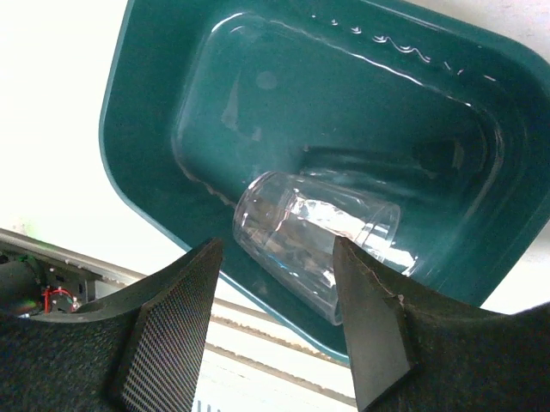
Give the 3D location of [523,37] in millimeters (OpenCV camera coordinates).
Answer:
(125, -87, 170)

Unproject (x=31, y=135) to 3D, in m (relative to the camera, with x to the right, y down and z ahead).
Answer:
(-0.279, -0.083, 0.378)

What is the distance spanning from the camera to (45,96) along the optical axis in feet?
1.17

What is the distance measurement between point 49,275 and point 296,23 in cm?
37.0

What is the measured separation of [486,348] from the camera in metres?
0.05

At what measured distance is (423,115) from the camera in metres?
0.19

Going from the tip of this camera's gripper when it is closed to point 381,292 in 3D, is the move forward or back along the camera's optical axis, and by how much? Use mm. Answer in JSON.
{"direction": "back", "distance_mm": 63}

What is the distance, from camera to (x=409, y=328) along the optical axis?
65 mm

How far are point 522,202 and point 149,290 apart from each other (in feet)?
0.50

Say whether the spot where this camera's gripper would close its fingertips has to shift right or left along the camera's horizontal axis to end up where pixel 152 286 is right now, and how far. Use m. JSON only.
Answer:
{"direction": "left", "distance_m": 0.029}

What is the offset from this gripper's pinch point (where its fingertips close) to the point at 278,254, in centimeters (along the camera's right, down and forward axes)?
(0.6, 0.8, 4.1)

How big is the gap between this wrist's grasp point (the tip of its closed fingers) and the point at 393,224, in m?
0.07

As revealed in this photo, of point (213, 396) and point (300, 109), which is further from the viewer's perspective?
point (213, 396)

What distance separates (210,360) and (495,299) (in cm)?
23.0

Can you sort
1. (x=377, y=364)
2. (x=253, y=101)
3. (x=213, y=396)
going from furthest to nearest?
(x=213, y=396) → (x=253, y=101) → (x=377, y=364)

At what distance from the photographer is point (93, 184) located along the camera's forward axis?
341 mm

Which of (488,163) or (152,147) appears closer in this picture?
(488,163)

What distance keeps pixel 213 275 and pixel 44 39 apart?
0.36 metres

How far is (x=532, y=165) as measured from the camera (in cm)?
15.3

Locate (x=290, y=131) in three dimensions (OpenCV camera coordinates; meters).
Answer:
(0.009, -0.053, 0.234)

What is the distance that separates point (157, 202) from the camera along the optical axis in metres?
0.24

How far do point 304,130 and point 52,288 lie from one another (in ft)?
1.11

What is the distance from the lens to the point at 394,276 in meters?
0.10

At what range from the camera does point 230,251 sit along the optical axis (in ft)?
0.74

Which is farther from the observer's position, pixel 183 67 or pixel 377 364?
pixel 183 67

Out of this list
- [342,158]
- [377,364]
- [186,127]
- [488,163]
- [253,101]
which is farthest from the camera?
[186,127]
